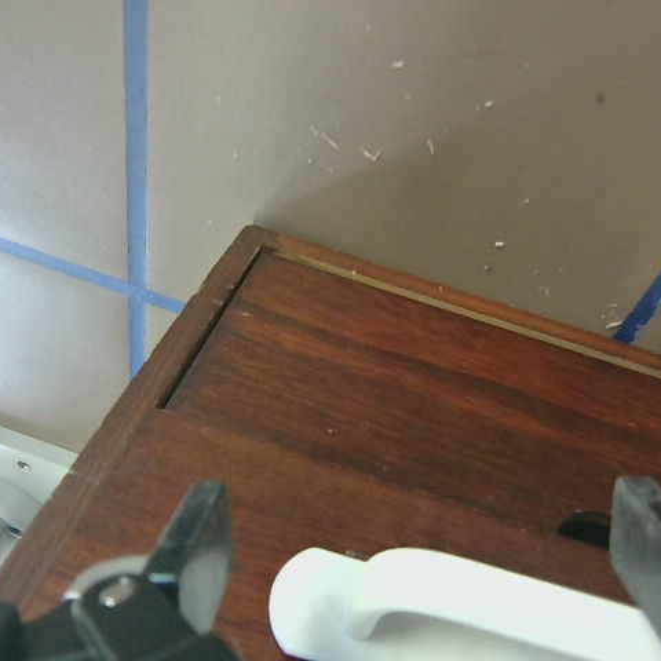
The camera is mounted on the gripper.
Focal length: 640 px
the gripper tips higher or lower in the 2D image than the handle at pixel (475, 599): higher
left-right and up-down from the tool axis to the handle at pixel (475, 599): 2 cm right, 4 cm down
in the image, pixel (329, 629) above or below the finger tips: below
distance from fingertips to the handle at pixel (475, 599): 4 cm
